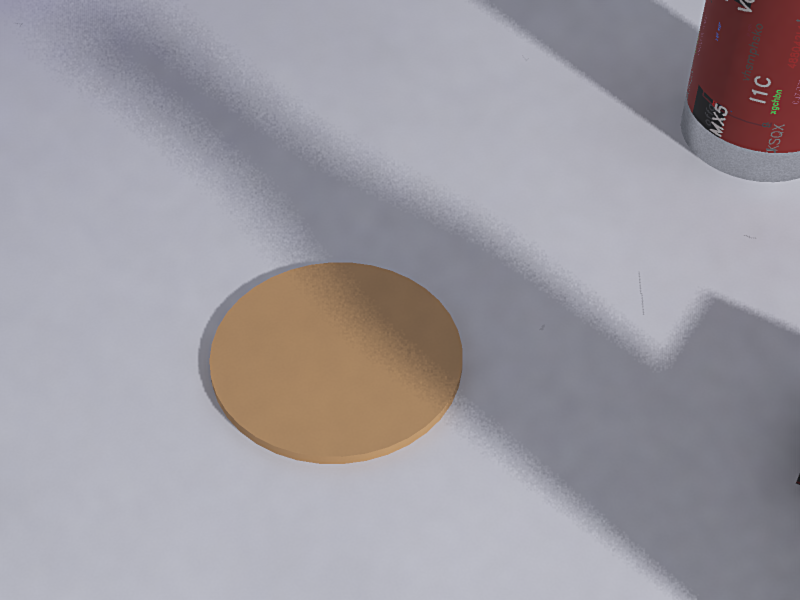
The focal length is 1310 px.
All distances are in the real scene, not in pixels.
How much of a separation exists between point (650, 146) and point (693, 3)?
102mm

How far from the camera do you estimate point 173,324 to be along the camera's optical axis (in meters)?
0.458

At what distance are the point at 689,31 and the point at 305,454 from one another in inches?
10.92

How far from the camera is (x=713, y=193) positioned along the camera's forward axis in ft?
1.652

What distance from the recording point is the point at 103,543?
398 mm

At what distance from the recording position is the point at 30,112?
534 mm

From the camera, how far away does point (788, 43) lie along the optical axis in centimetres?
46.0

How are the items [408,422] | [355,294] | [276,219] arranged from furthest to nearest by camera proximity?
[276,219], [355,294], [408,422]

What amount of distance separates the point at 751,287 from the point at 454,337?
0.111 meters

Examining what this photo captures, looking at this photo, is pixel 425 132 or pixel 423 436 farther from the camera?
pixel 425 132

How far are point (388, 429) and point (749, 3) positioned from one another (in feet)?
0.641

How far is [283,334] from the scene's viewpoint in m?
0.449

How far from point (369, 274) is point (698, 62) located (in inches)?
5.98

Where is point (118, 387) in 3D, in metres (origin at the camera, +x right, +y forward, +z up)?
(-0.094, 0.439, -0.029)

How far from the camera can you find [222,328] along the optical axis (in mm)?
451

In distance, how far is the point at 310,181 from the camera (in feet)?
1.664

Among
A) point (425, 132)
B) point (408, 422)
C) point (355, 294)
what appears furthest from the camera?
point (425, 132)

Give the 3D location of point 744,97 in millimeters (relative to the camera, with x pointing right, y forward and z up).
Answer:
(127, 483, 75)

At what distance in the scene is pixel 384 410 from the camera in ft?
1.402

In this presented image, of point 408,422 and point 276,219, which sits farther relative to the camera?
point 276,219

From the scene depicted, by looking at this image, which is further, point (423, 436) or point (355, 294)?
point (355, 294)

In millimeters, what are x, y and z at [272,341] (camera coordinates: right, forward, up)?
(-44, 447, -14)

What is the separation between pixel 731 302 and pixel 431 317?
107 millimetres
